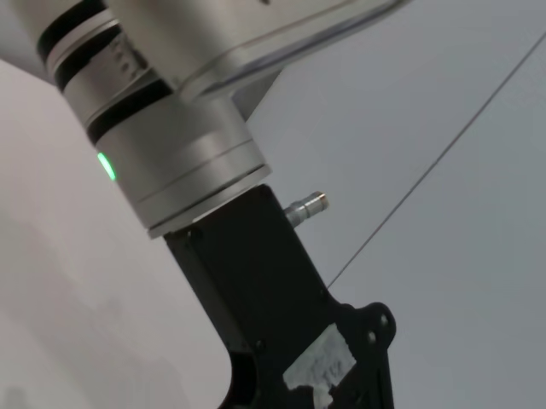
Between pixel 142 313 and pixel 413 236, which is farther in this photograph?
pixel 413 236

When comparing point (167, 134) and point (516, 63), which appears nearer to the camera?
point (167, 134)

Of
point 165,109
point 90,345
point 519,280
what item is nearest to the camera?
point 165,109

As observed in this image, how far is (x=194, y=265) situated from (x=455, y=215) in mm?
363

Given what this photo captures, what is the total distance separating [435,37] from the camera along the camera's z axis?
1.764ft

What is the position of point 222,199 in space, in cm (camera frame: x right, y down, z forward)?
(-1.7, -0.2, 15.1)

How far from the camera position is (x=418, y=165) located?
0.511 meters

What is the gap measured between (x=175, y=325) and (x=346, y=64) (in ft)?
1.292

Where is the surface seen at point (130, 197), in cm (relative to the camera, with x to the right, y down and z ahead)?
(-4.5, -0.3, 15.7)

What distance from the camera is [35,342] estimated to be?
298 mm

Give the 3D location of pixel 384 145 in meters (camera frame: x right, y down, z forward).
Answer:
(0.113, -0.065, 0.551)

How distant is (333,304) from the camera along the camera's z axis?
16.8cm

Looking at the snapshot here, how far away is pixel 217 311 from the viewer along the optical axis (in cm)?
15.7

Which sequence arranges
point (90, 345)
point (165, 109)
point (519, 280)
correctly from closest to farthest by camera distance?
point (165, 109) < point (90, 345) < point (519, 280)

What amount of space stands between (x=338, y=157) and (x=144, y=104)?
1.541 feet

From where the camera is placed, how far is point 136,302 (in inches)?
14.59

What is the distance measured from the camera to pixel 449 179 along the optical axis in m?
0.483

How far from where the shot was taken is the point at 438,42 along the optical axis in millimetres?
534

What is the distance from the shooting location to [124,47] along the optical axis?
0.472 feet

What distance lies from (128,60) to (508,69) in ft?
1.351

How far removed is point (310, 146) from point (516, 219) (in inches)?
11.09

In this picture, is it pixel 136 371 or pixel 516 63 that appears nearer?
pixel 136 371

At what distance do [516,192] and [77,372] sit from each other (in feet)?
1.167
